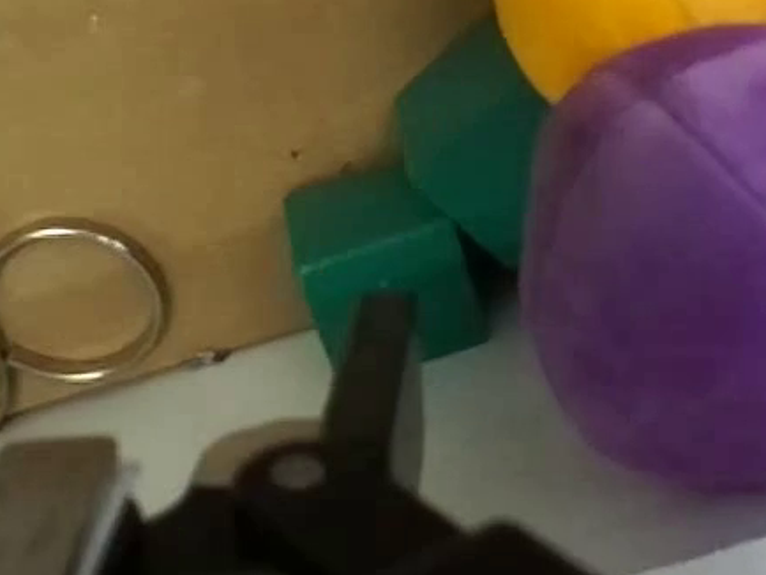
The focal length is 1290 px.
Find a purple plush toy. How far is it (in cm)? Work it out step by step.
Pixel: (750, 217)
Opposite edges: (748, 27), (748, 489)
Span in the image = 489 − 27 = 462 px
Real span ≈ 6.3 cm
Distance from the camera = focal length × real span / span in the image = 1290 × 6.3 / 462 = 17.6 cm
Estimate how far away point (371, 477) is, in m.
0.110
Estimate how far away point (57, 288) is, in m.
0.267
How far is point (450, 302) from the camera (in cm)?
24.9
